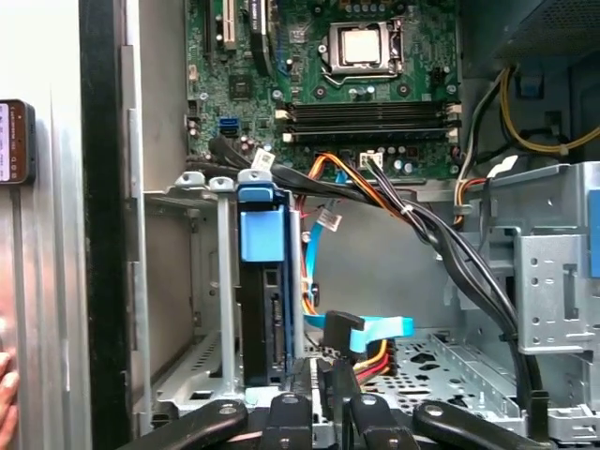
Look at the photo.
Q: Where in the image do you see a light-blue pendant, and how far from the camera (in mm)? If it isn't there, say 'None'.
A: None
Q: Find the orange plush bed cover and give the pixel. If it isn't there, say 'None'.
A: None
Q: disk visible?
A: Yes.
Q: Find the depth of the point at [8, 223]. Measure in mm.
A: Roughly 351 mm.
